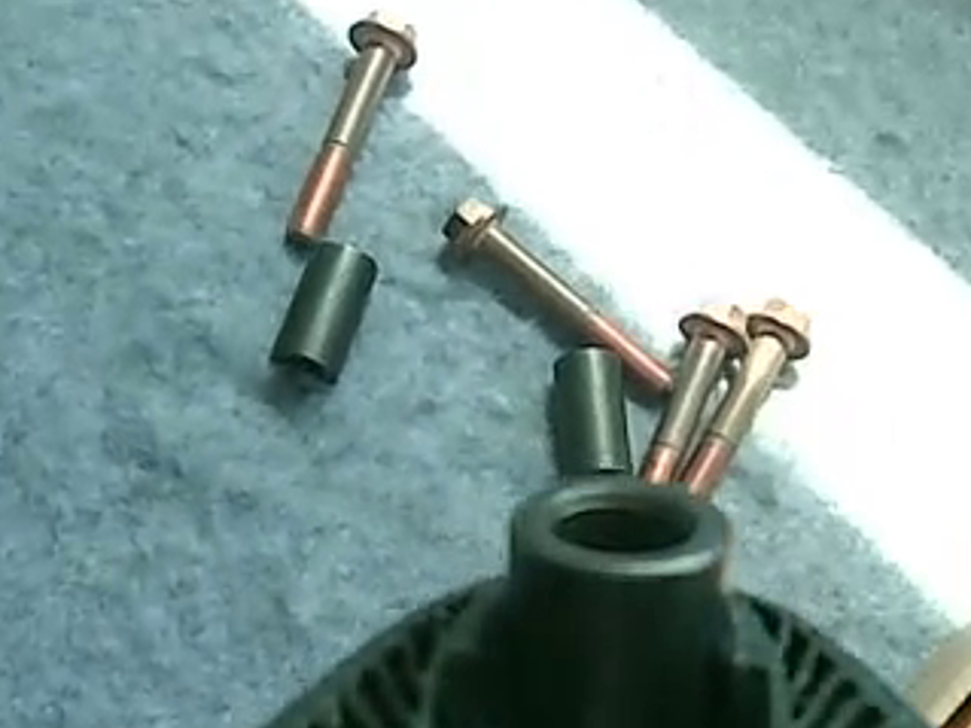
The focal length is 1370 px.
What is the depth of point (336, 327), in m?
0.34
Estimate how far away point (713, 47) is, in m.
0.43
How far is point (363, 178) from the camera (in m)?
0.38
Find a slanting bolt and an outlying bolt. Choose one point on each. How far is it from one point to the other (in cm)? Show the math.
Slanting bolt: pixel (780, 333), depth ≈ 37.5 cm
Outlying bolt: pixel (476, 229), depth ≈ 36.4 cm
Difference in the image plane ≈ 8.6 cm
Depth difference = 37.5 − 36.4 = 1.1 cm
Straight-line distance = √(difference in the image plane² + depth difference²) = √(8.6² + 1.1²) = 8.7 cm
